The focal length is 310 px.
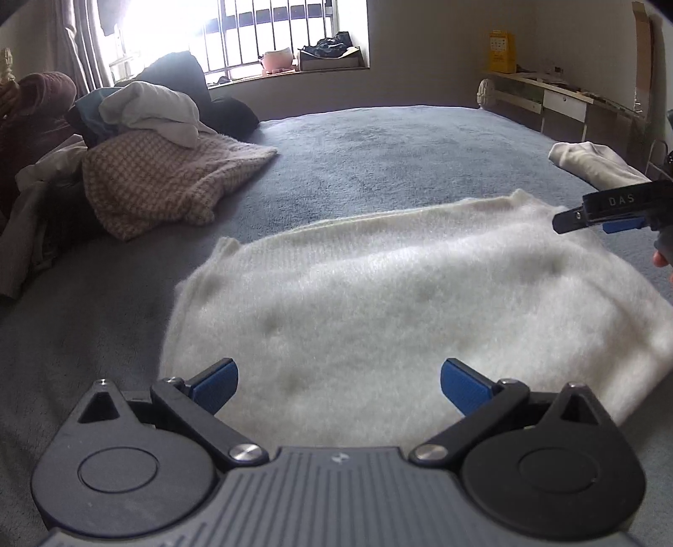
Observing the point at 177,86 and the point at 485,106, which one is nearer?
the point at 177,86

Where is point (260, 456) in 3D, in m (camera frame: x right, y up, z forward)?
(-0.017, -0.038, 0.061)

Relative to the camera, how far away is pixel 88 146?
358mm

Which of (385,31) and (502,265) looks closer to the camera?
(502,265)

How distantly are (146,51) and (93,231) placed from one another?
7.724ft

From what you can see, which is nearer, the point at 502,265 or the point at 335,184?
the point at 502,265

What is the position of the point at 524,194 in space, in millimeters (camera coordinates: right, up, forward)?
(238, 119, 338)

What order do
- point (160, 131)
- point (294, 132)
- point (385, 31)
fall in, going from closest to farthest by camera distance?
point (160, 131) → point (294, 132) → point (385, 31)

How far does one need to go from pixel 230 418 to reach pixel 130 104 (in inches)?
18.69

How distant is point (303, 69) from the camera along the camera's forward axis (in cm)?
148.3

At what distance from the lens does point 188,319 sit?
0.206 meters

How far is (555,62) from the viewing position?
1.210 m

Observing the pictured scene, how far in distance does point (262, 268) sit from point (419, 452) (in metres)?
0.224

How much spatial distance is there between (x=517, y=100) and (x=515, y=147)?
45.03 inches

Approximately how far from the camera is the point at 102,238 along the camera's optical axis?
0.397 metres

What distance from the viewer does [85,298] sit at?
28.5 cm

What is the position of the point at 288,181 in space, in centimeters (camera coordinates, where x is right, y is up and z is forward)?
(-7.6, 16.2, 45.6)

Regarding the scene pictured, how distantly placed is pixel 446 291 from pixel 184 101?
556mm

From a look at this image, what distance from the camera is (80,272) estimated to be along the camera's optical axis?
12.96 inches

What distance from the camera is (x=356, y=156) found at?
53.1cm

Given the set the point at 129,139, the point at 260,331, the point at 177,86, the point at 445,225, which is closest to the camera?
the point at 260,331

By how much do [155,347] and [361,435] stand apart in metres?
0.184

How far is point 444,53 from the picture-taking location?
135.9 cm
